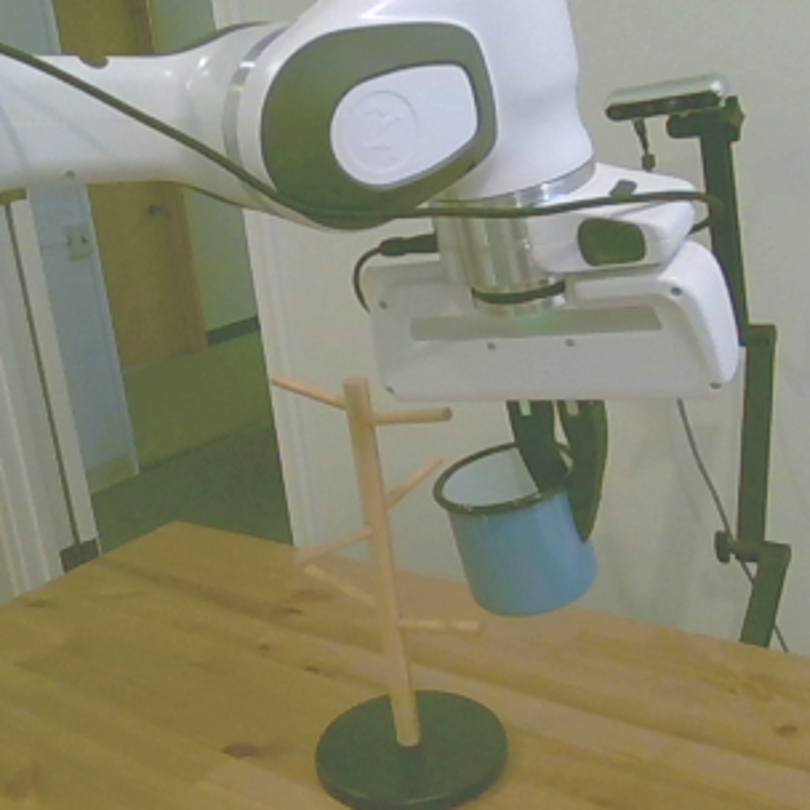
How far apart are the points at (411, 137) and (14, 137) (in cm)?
18.8
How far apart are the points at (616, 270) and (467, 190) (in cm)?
8.2
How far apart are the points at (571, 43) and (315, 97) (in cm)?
14.0
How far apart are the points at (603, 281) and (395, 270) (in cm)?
12.8
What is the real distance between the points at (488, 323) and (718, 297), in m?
0.120
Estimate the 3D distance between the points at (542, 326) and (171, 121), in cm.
22.1
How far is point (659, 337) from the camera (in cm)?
52.5
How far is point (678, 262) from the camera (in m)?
0.499
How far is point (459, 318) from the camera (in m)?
0.580
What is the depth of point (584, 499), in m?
0.604
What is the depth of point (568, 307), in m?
0.545
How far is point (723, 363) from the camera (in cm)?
51.5
